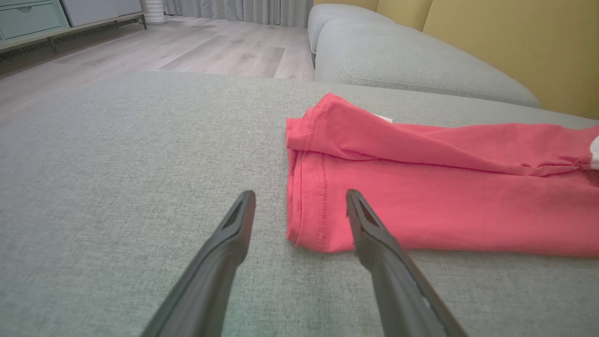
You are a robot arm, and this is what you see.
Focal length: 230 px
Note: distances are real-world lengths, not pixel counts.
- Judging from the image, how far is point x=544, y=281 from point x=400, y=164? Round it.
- 11 cm.
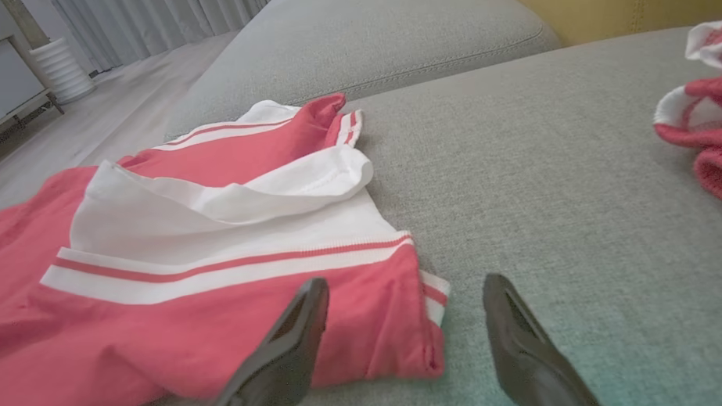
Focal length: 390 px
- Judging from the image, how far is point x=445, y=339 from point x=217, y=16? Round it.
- 376 cm.
